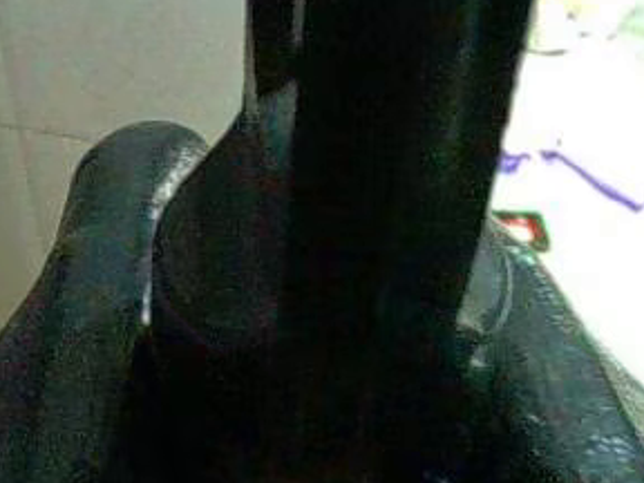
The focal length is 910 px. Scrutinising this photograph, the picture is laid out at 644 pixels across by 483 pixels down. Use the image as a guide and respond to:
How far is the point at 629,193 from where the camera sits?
4.059 ft

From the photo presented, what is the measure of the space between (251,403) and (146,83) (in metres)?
0.456

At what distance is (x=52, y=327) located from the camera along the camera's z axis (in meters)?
0.064

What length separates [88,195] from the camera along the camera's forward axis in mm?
81

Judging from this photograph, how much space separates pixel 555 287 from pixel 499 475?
16 millimetres

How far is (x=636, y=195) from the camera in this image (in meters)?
1.238

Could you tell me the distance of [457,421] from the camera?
0.216 feet

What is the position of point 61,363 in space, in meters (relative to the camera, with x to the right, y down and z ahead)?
(-0.018, 0.008, 0.061)

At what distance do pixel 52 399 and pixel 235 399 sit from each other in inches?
0.47

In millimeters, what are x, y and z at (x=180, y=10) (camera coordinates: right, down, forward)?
(-73, -119, 457)

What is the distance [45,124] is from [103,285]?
499 mm

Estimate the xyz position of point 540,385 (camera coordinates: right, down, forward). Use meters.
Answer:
(0.014, 0.009, 0.064)

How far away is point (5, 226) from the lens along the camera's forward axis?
24.00 inches

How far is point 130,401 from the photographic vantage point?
62 millimetres

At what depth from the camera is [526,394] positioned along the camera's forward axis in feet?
0.210

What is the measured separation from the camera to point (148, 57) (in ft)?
1.583

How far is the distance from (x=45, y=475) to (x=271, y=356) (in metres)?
0.016
